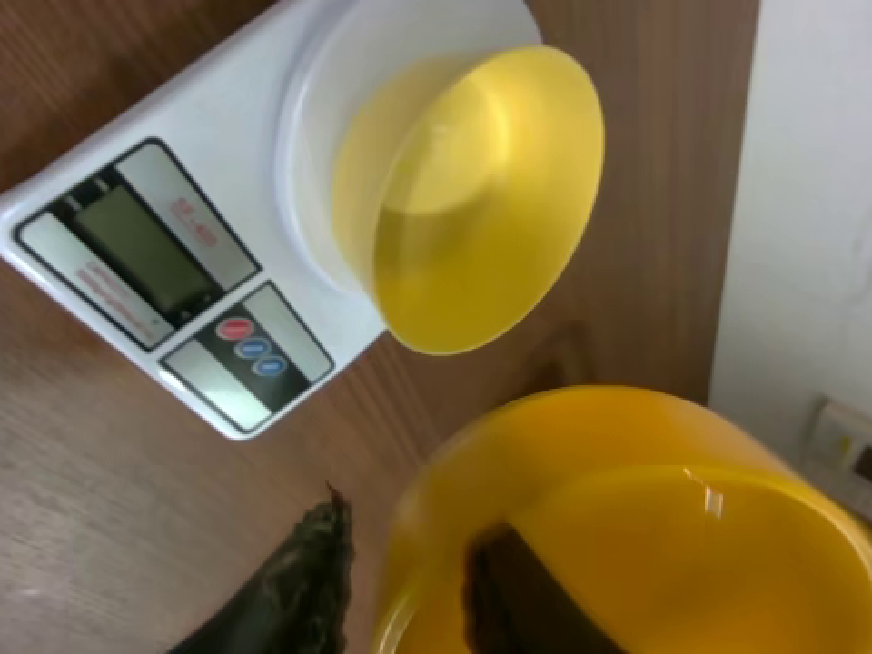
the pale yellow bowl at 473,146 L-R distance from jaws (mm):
24 right
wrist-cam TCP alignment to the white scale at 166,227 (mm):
88 left; 12 up
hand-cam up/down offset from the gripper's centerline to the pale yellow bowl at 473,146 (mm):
31 up
